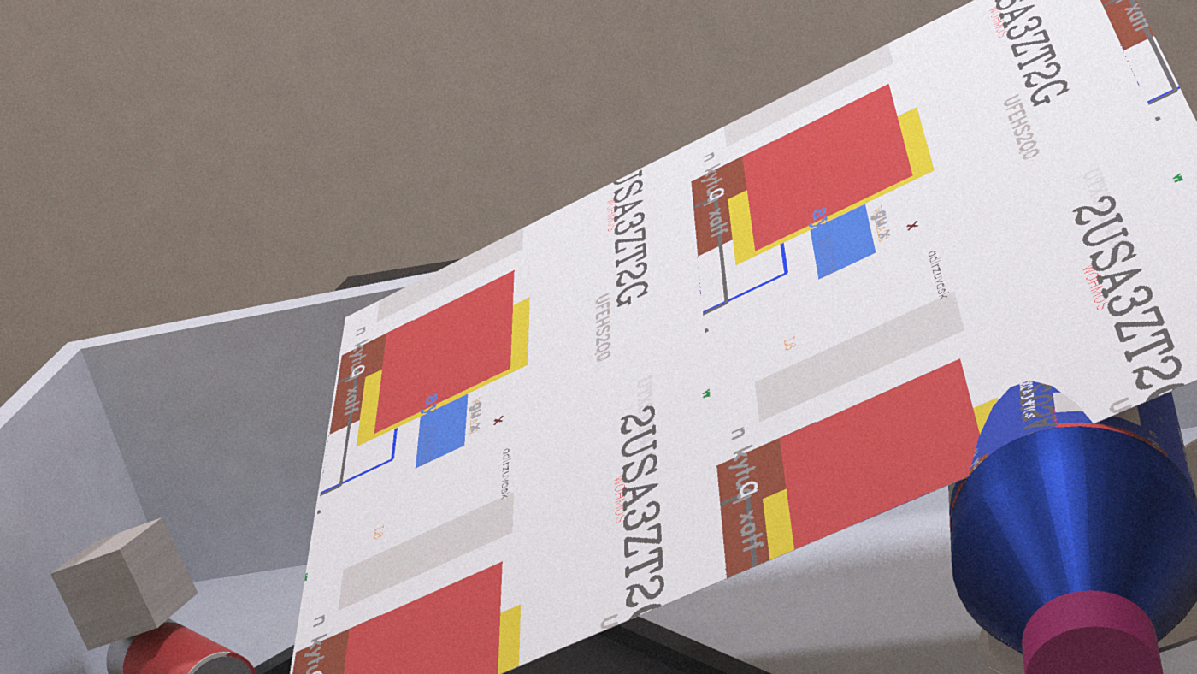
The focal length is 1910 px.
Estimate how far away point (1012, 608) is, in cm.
44.5
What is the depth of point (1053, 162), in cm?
54.1
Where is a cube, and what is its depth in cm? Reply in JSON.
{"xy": [124, 584], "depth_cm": 70.5}
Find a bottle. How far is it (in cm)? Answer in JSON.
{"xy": [1076, 532], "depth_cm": 43.9}
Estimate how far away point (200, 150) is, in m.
3.386
